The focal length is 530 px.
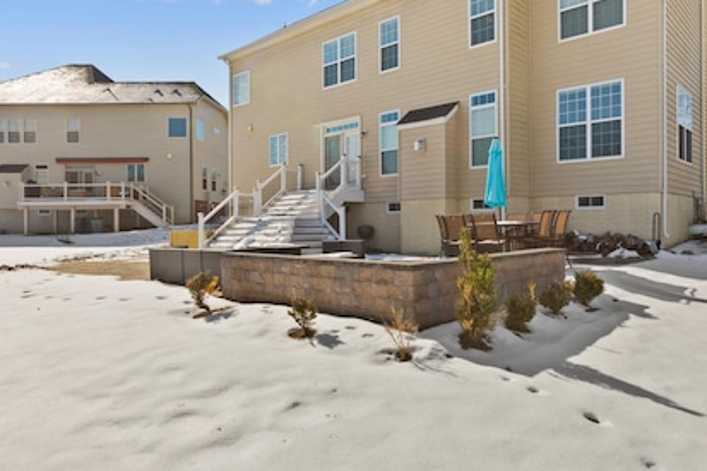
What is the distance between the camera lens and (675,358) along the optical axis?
4464 millimetres

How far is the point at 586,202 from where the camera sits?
12432 mm

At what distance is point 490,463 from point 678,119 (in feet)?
41.8

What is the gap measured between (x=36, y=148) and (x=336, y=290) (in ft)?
104

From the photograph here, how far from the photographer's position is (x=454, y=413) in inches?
137

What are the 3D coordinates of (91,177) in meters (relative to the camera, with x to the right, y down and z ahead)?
(-14.56, -3.40, 31.15)

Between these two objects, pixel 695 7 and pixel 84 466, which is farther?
pixel 695 7

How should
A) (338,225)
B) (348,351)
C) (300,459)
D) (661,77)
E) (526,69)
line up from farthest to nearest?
1. (338,225)
2. (526,69)
3. (661,77)
4. (348,351)
5. (300,459)

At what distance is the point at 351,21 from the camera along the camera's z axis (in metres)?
16.9

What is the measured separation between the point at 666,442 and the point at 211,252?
666 cm

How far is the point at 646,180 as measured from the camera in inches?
448

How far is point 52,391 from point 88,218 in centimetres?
2843

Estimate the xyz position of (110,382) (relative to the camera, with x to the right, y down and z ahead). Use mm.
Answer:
(-1838, 1110, 4372)

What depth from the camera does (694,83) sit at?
45.3 ft

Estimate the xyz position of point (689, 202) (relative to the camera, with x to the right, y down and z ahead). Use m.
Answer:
(9.09, -0.87, 13.36)

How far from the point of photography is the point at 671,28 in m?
11.6

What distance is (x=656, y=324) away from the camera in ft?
18.4

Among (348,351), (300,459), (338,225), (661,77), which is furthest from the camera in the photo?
(338,225)

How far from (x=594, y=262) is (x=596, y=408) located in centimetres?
763

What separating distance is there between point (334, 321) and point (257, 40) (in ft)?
55.4

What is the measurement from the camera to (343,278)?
5838mm

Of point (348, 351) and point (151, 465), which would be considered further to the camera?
point (348, 351)

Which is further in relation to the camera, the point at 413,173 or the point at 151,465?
the point at 413,173
